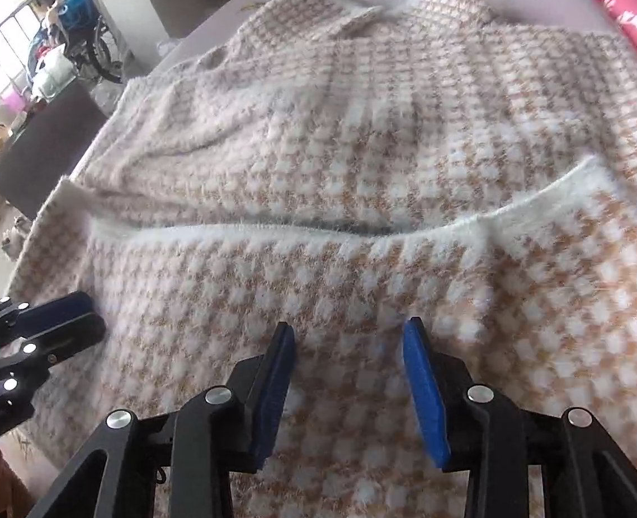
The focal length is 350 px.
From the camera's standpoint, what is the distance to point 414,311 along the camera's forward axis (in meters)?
0.122

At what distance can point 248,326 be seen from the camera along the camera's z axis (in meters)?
0.129

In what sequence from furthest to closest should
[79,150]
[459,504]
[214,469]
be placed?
[79,150], [459,504], [214,469]

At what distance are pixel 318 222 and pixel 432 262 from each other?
5.0 cm

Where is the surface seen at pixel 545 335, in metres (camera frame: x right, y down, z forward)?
(0.084, 0.029, 0.106)

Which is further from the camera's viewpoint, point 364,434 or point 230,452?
point 364,434

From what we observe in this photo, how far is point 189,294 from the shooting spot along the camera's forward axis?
14.2cm

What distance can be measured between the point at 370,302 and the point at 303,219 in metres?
0.046

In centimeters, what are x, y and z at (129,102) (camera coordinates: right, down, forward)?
(-20.3, -16.1, 29.7)

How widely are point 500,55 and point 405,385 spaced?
194 mm

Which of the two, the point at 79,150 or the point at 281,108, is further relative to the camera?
the point at 79,150

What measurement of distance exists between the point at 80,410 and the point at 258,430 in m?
0.133

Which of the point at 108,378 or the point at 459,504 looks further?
the point at 108,378

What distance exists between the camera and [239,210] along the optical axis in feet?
0.512

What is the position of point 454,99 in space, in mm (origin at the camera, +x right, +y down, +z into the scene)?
(73, -88, 164)

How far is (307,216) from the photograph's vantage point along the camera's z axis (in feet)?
0.471

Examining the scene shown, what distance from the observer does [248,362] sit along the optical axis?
3.81 inches

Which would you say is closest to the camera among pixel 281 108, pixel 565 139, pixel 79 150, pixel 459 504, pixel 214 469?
pixel 214 469

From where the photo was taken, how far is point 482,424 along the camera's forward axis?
6.5 cm

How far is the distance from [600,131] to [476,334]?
0.133m

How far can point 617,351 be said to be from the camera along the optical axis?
0.087 metres

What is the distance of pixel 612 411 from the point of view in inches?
3.16

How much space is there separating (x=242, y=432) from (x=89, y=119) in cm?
146.7
